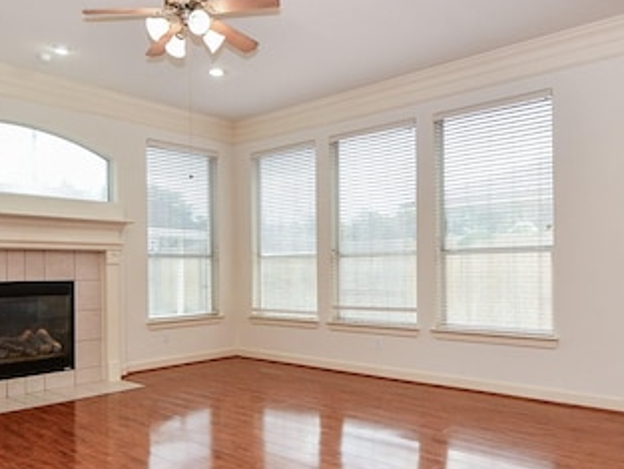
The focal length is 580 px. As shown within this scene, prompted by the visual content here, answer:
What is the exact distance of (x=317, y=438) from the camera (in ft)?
12.9

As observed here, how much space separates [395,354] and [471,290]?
1057 mm

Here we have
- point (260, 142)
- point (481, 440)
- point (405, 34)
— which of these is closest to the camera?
point (481, 440)

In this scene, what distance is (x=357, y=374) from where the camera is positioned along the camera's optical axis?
635 centimetres

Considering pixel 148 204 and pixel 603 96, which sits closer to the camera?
pixel 603 96

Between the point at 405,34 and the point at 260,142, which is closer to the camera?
the point at 405,34

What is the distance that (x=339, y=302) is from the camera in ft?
22.0

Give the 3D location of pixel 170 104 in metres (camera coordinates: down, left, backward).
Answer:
(-1.49, 1.67, -6.75)

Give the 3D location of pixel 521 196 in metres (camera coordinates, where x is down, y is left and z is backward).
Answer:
(-0.32, -1.84, -5.41)

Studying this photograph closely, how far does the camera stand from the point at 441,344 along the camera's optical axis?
19.0 ft

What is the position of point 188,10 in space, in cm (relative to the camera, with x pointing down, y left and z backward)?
(-135, 77, -360)

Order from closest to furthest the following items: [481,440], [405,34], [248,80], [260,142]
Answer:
[481,440] < [405,34] < [248,80] < [260,142]

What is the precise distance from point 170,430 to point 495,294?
323 centimetres

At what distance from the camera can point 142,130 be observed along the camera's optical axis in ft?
21.5

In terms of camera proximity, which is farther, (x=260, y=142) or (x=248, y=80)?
(x=260, y=142)

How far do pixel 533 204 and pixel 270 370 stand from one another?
3.26 metres

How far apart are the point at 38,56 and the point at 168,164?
6.88 ft

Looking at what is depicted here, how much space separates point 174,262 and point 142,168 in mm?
1186

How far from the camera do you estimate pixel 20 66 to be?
5.36 metres

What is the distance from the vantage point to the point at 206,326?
7.17m

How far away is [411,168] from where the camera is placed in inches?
241

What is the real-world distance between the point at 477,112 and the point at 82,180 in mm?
4034

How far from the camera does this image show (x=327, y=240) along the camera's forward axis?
6781mm
